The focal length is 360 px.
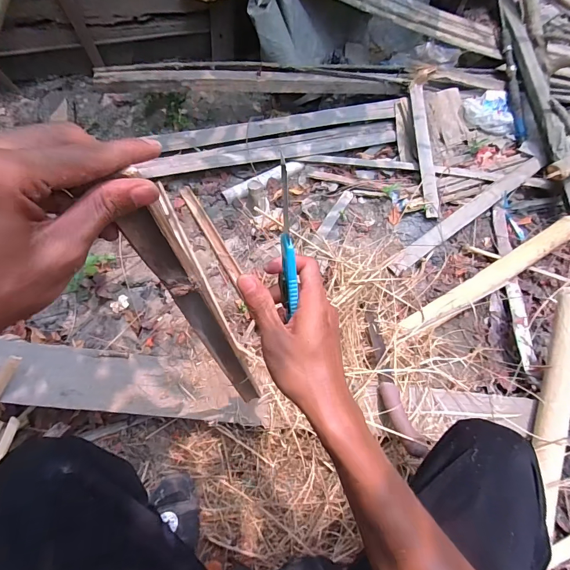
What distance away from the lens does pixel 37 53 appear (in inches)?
44.85

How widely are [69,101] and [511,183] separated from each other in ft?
4.643

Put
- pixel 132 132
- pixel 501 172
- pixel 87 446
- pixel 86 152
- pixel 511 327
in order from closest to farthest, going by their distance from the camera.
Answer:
pixel 86 152 → pixel 87 446 → pixel 511 327 → pixel 501 172 → pixel 132 132

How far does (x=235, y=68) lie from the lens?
3.580 ft

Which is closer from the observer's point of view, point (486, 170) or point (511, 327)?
point (511, 327)

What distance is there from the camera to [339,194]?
3.484ft

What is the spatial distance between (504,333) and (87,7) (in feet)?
4.777

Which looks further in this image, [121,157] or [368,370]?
[368,370]

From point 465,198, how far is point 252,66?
749 millimetres

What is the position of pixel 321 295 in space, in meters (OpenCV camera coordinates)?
(0.030, 0.008, 0.287)

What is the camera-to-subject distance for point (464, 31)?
1257 millimetres

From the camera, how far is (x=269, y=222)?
3.335ft

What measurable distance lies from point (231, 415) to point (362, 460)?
0.434 m

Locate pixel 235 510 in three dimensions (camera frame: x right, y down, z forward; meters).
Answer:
(-0.095, 0.433, 0.683)

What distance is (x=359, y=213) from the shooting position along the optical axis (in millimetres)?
1021

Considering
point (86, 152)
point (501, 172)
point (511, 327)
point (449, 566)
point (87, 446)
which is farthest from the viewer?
point (501, 172)

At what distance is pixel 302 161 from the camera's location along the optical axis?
3.626 feet

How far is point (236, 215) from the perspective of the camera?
1043mm

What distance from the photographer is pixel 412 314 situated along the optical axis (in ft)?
2.695

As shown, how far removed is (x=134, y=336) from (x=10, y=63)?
102.8 centimetres

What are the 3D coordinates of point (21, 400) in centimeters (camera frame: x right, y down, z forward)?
(-48.2, 21.1, 65.2)

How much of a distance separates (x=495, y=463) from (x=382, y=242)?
0.488m

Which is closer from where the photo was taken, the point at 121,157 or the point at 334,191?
the point at 121,157
